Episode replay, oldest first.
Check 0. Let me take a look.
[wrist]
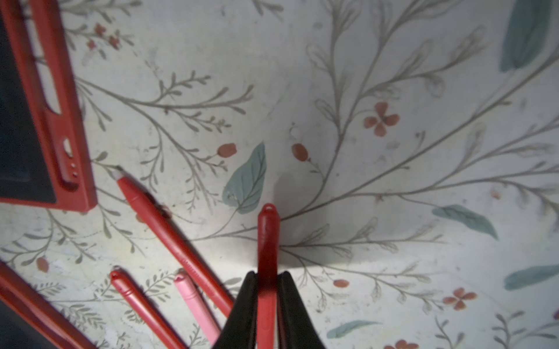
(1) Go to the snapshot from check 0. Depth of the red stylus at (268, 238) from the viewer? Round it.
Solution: 9cm
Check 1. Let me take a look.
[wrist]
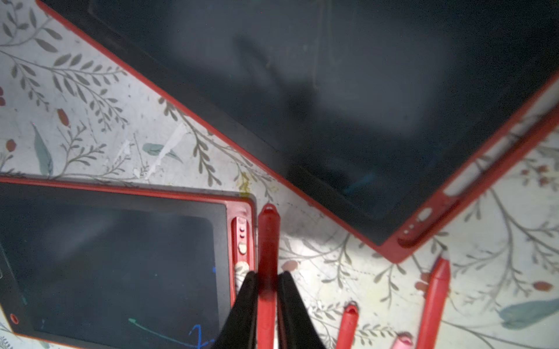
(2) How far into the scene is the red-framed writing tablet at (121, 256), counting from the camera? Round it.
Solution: 13cm
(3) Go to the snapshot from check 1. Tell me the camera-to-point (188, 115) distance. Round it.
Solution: 10cm
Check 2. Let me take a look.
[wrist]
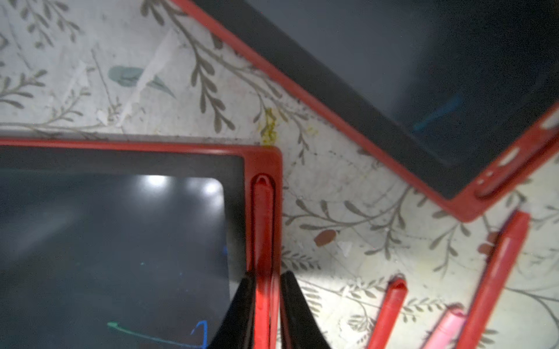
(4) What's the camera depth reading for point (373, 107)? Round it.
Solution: 7cm
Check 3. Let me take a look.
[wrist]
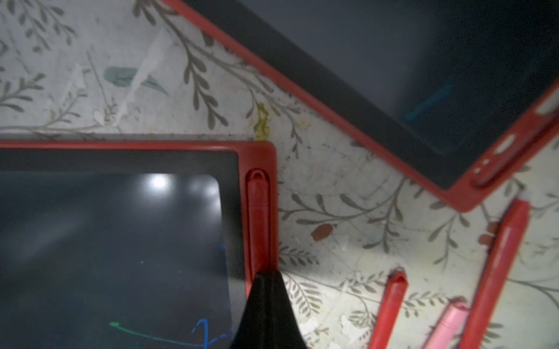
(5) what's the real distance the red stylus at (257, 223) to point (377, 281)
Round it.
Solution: 7cm
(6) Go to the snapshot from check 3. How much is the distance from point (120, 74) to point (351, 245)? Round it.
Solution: 12cm
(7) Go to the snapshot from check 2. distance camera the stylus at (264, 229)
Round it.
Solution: 9cm
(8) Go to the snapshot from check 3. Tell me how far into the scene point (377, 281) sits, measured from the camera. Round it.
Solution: 10cm
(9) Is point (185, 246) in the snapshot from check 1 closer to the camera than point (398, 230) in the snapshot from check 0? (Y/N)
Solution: N
